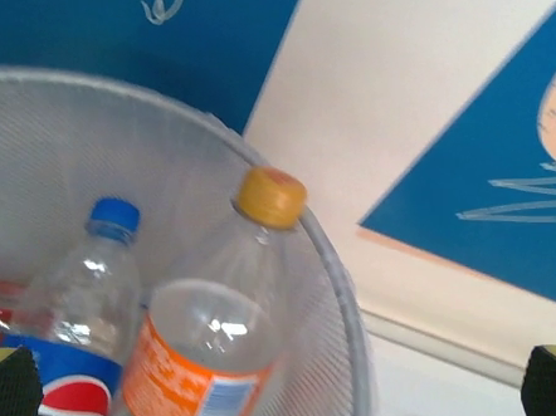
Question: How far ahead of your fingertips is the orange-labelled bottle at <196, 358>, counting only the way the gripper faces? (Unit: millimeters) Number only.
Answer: 98

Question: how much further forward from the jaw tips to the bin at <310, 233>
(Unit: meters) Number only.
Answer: 0.134

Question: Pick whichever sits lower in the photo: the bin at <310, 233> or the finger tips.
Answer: the finger tips

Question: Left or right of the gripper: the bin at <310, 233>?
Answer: right

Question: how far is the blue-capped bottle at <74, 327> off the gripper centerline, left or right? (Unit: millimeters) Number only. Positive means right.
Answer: -106

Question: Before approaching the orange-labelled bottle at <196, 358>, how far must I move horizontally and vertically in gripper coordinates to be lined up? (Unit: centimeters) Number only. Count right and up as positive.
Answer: (-3.5, -9.4)

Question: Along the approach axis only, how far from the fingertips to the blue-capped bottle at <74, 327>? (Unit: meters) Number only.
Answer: 0.134

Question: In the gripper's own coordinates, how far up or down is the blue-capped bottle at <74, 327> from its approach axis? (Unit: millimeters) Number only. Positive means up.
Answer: -109

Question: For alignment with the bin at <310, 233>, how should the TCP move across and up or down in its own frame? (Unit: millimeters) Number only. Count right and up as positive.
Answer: (17, -50)

